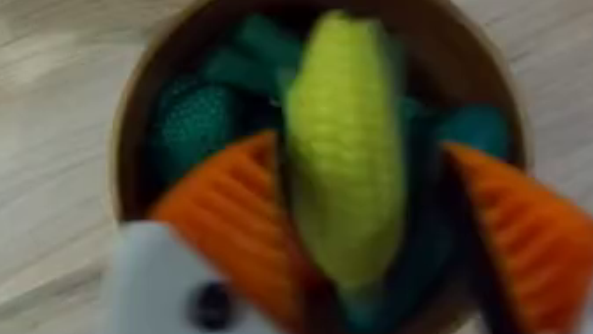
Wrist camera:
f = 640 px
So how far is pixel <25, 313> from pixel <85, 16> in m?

Around 0.132 m.

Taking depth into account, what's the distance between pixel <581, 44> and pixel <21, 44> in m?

Around 0.245 m.

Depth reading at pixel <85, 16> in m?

Around 0.267 m.

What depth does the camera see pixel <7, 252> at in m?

Around 0.262 m.

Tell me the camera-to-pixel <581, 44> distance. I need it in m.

Around 0.306 m.

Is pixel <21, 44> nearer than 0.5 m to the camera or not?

Yes.

